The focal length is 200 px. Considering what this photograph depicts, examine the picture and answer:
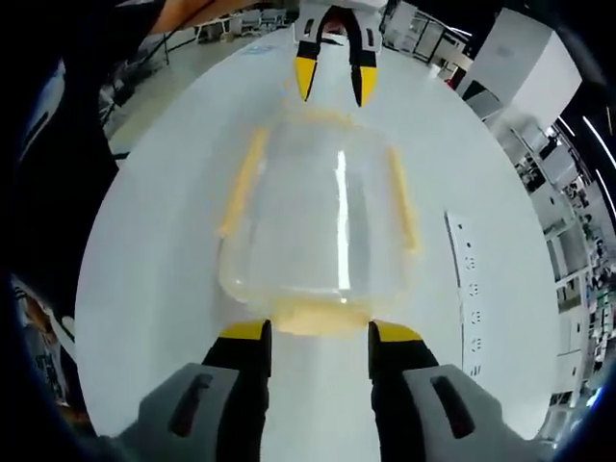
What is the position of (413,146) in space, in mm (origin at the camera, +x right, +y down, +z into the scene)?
(190, -177, 349)

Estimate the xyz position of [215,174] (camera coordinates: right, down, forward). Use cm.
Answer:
(-13.9, -8.1, 23.9)

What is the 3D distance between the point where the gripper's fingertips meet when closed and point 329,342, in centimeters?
7.3

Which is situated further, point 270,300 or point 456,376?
point 270,300

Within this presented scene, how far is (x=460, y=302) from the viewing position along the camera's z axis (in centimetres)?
22.2

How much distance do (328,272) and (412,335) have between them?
13.2 cm

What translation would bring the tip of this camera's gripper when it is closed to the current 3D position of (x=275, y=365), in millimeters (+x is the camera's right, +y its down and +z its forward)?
(-52, 69, 35)

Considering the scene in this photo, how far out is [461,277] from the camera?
23.9 cm

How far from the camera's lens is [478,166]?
399 millimetres

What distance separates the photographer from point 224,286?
0.609 ft

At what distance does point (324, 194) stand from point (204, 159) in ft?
0.60

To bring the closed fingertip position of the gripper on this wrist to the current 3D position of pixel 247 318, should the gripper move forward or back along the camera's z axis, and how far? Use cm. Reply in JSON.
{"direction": "forward", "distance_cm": 4.9}

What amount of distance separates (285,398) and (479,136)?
93.5 cm

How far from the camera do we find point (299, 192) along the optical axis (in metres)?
0.25

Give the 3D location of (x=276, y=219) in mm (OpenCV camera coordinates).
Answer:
(-47, -17, 224)

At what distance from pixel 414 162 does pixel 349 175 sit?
14.7 cm

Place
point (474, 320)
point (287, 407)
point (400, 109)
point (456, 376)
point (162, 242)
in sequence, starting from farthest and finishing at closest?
point (400, 109) → point (474, 320) → point (162, 242) → point (287, 407) → point (456, 376)

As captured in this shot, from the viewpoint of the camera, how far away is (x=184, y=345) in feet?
0.49

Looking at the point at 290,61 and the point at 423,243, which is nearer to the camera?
the point at 423,243

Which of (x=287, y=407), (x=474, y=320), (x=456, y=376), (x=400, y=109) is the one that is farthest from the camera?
(x=400, y=109)

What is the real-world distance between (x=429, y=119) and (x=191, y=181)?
586 millimetres

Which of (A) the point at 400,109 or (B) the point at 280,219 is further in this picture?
(A) the point at 400,109

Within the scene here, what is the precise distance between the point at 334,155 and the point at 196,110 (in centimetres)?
30.0

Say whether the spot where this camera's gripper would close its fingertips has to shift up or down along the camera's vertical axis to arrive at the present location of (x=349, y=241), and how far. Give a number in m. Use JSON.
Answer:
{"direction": "up", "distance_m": 0.048}

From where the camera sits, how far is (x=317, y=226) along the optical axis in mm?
229

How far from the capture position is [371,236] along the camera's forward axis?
240 mm

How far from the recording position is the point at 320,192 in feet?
0.83
